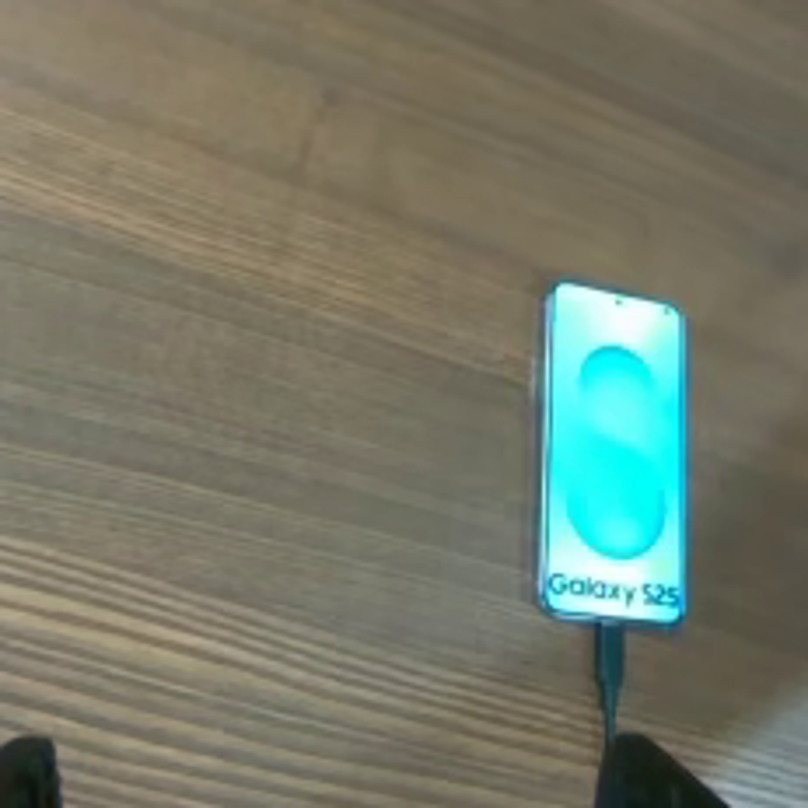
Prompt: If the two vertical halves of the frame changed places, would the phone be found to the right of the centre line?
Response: No

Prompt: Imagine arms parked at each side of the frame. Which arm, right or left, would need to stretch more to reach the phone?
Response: Left

